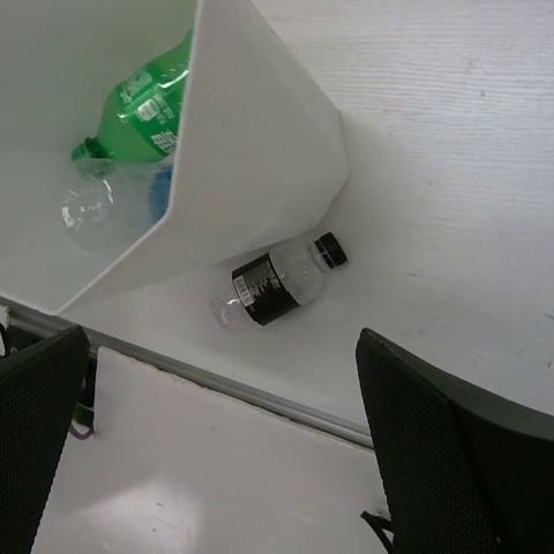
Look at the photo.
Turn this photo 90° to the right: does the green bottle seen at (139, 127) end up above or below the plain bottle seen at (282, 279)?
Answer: Above.
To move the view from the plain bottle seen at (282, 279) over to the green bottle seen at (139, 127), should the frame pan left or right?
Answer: Left.
